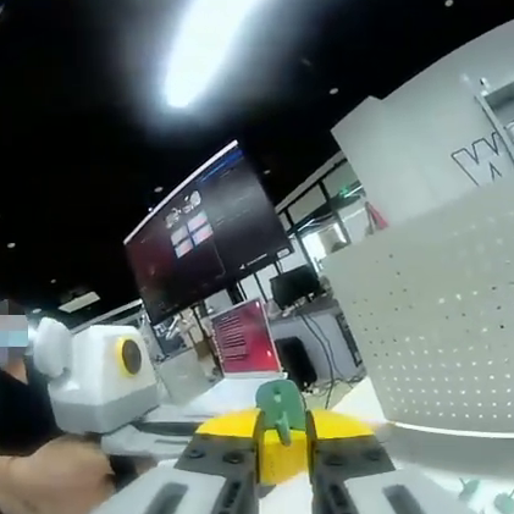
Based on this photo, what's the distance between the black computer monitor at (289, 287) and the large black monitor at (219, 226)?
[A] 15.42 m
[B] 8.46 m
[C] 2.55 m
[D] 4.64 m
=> [C] 2.55 m
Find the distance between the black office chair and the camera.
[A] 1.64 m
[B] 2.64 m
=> [B] 2.64 m
